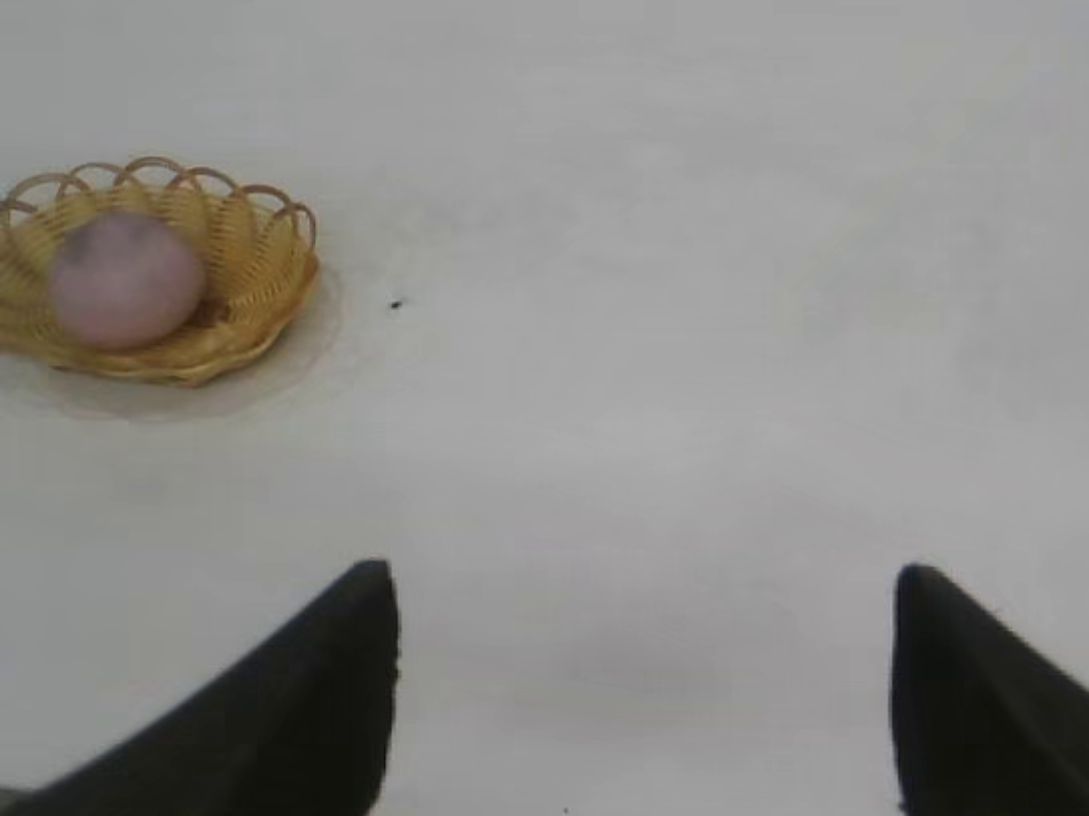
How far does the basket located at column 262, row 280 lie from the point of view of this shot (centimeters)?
42.9 centimetres

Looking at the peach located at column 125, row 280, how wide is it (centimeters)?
5.6 centimetres

